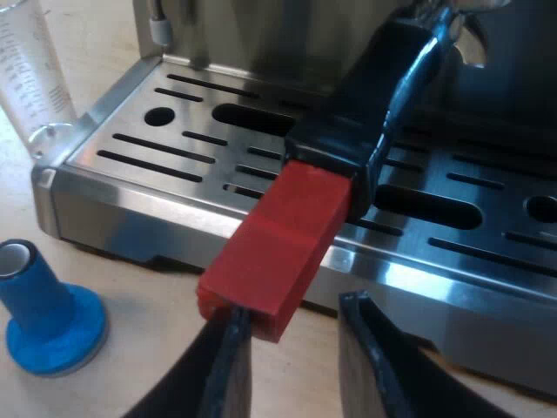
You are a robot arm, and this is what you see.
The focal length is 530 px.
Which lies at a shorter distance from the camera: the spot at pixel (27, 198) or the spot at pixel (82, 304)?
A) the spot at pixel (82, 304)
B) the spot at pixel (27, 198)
A) the spot at pixel (82, 304)
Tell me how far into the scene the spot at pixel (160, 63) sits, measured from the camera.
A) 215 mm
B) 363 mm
B) 363 mm
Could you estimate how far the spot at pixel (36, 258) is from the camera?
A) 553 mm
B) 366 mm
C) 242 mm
C) 242 mm
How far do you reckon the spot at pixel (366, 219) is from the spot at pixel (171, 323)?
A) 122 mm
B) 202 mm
A) 122 mm
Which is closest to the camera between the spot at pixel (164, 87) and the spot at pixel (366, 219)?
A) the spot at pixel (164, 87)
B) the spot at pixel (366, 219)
B) the spot at pixel (366, 219)
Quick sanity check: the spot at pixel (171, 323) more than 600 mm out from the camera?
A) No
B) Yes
A) No
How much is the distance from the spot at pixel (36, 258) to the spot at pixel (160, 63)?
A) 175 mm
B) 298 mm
A) 175 mm
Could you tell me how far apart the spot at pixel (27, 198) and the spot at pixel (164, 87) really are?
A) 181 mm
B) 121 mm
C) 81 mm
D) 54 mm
B) 121 mm
